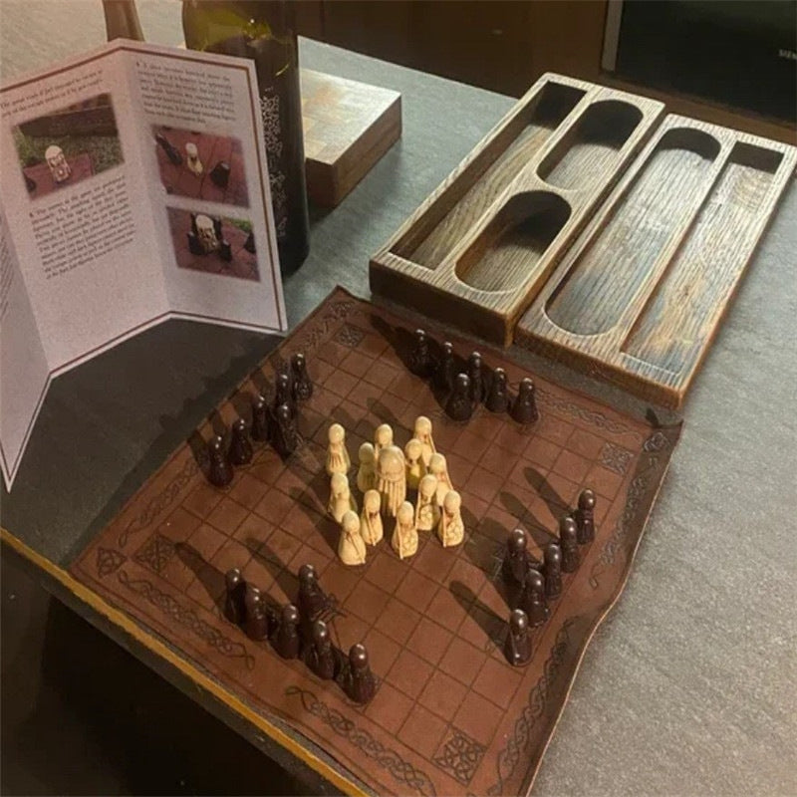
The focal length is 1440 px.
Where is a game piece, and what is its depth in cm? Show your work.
Pixel: (392, 478)
Endpoints: (391, 445), (392, 516)
Span in pixels = sqrt((392 - 391)^2 + (516 - 445)^2) = 71 px
True span: about 3.8 cm
Distance = focal length * true span / span in pixels = 1440 * 3.8 / 71 = 77.1 cm
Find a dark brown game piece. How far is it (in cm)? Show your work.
Pixel: (359, 675)
Endpoints: (357, 644), (362, 704)
Span in pixels = sqrt((362 - 357)^2 + (704 - 644)^2) = 60 px
True span: about 3.0 cm
Distance = focal length * true span / span in pixels = 1440 * 3.0 / 60 = 72.0 cm
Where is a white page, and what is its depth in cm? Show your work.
Pixel: (188, 193)
Endpoints: (180, 50), (240, 325)
Span in pixels = sqrt((240 - 180)^2 + (325 - 50)^2) = 281 px
True span: about 16.5 cm
Distance = focal length * true span / span in pixels = 1440 * 16.5 / 281 = 84.6 cm
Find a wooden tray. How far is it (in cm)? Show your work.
Pixel: (514, 205)
Endpoints: (414, 307), (624, 94)
Span in pixels = sqrt((624 - 414)^2 + (307 - 94)^2) = 299 px
True span: about 20.6 cm
Distance = focal length * true span / span in pixels = 1440 * 20.6 / 299 = 99.2 cm
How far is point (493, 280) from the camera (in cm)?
95.4
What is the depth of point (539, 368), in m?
0.899
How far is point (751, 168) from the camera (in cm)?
104.4
